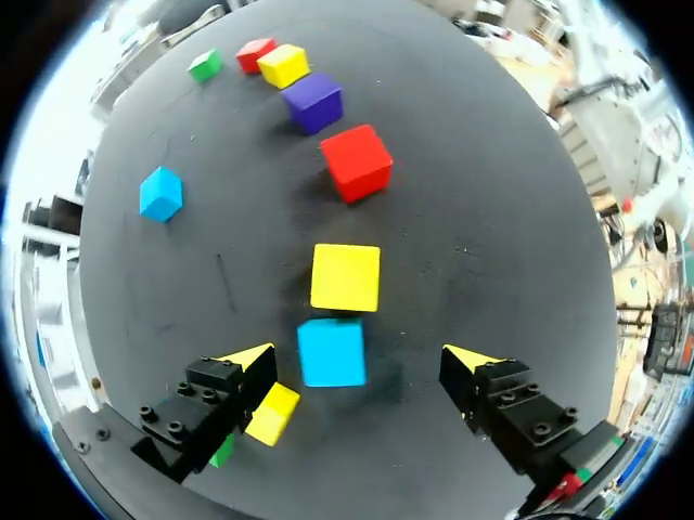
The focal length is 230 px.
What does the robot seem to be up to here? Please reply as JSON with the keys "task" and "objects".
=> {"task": "handling or arranging blocks on a table", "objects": "coloured cubes"}
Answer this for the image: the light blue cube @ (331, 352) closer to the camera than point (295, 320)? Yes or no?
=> Yes.
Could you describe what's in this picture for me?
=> A robot gripper with two black fingers is held over a dark, rounded table scattered with brightly coloured cubes. Around the edges of the wide, fisheye-like view there is a cluttered workspace with cables and equipment.
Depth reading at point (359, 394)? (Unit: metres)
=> 0.126 meters.
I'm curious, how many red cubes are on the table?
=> Two red cubes
